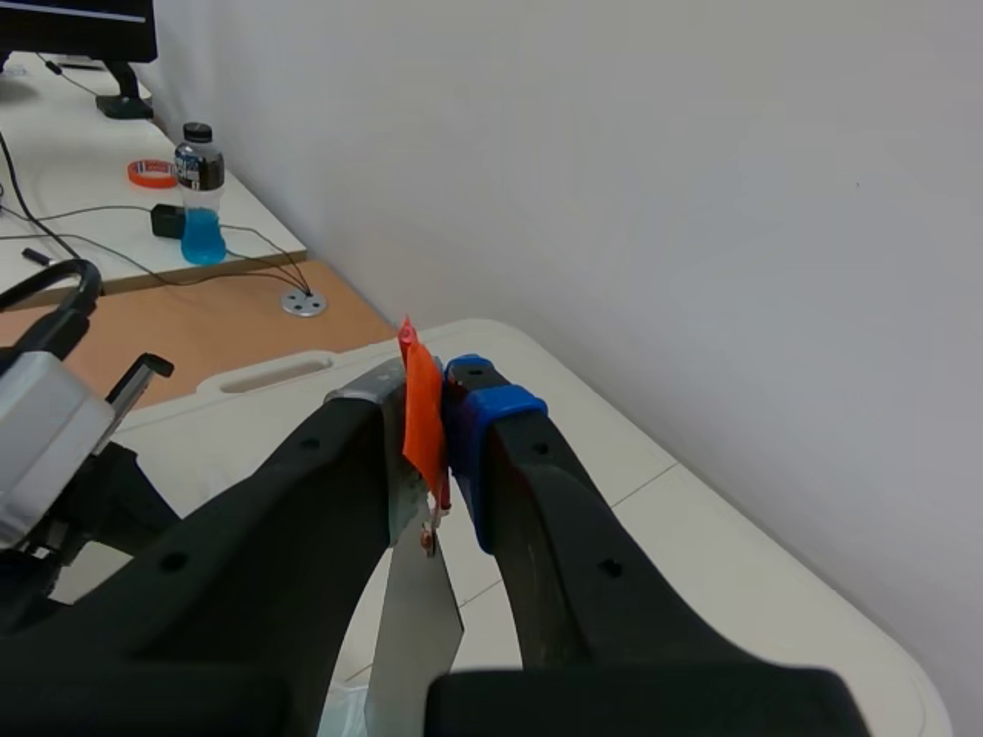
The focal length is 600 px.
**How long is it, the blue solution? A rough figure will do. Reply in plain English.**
Approximately 9 centimeters.

